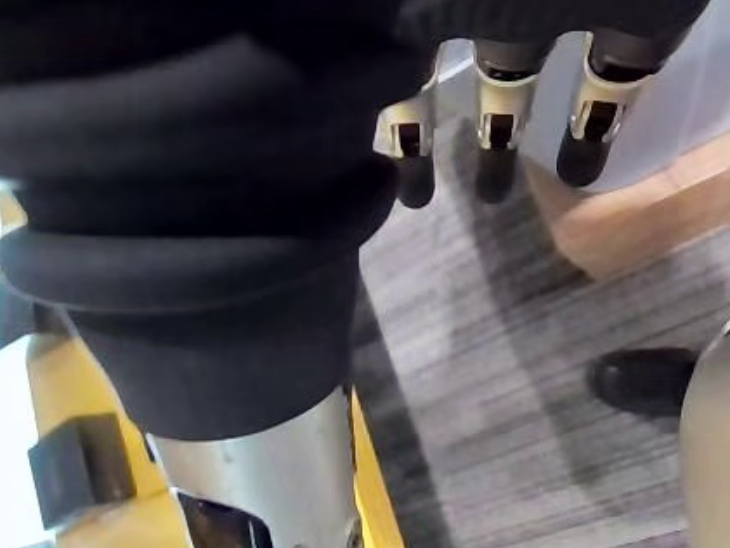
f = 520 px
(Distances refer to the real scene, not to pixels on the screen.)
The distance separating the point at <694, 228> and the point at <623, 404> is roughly 20.4 cm.
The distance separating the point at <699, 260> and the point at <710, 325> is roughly 7.1 cm.
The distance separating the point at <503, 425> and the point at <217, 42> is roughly 64.4 cm.
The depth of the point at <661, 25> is 8.2 cm.
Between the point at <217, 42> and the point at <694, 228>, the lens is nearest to the point at <217, 42>.
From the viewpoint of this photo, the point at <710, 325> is 52.4 cm away.
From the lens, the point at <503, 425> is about 62.8 cm away.
